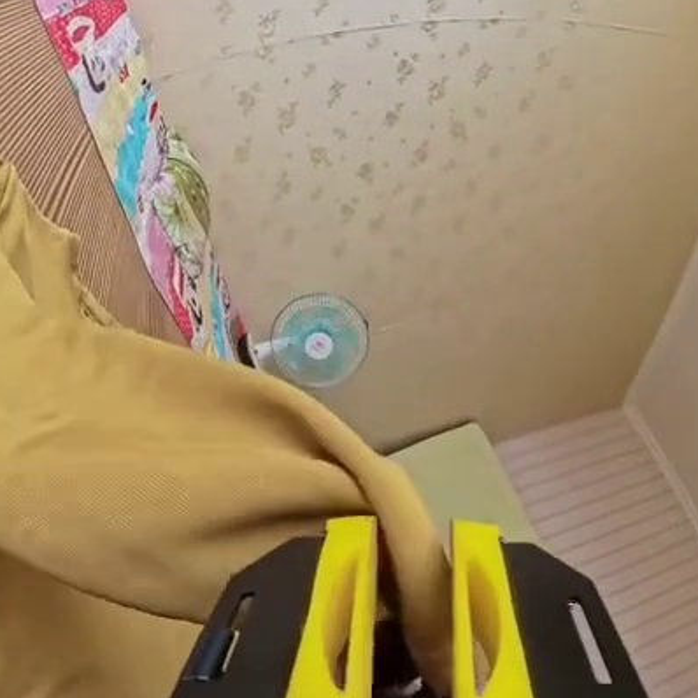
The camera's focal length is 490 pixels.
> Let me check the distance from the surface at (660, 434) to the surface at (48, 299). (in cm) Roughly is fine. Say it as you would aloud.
three hundred ninety-three centimetres
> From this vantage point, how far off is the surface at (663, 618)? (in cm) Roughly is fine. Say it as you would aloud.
two hundred forty-six centimetres
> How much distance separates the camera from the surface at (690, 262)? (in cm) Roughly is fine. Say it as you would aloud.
two hundred sixty-four centimetres
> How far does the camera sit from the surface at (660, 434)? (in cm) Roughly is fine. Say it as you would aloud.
three hundred thirty-two centimetres
